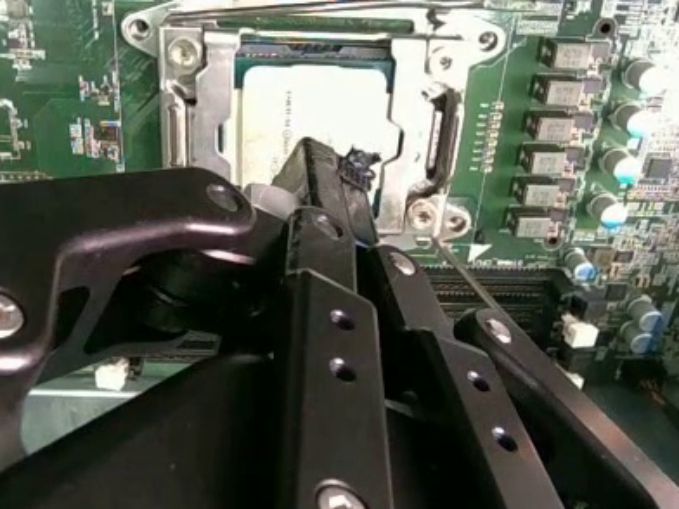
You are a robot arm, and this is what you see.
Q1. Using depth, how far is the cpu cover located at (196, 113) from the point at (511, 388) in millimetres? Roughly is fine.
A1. roughly 114 millimetres

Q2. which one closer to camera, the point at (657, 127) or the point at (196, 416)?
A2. The point at (196, 416), it seems.

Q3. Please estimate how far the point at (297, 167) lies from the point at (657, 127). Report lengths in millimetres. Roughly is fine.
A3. Looks like 116 millimetres.

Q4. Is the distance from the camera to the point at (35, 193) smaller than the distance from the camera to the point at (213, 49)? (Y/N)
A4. Y

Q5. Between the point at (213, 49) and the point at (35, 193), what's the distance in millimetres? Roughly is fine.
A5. About 98 millimetres, straight-line.

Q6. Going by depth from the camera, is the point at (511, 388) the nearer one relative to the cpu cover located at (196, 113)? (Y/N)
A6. Y

